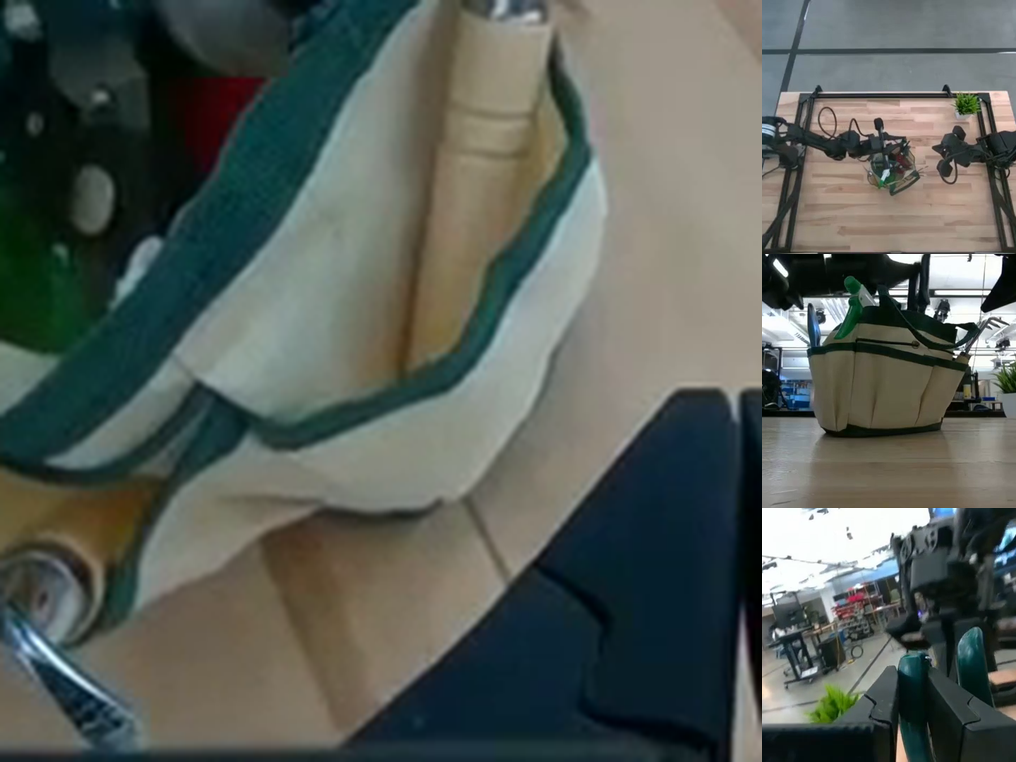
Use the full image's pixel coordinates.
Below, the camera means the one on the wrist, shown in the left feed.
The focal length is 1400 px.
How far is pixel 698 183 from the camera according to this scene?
1.125 ft

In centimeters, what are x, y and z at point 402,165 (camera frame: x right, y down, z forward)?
(0.4, -3.3, 21.5)

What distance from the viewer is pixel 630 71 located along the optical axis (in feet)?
1.18

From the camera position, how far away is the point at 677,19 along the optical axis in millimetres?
364

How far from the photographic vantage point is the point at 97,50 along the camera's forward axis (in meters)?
0.25

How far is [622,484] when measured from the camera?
0.283 ft

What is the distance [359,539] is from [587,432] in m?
0.06

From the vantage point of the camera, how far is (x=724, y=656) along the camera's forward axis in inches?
2.59

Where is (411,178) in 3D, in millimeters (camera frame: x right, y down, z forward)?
(5, -31, 216)

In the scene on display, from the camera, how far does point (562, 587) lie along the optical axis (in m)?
0.07

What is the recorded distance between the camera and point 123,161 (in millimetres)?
256

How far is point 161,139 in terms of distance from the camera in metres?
0.25

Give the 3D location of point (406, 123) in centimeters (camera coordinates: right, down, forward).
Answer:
(0.5, -3.9, 21.2)
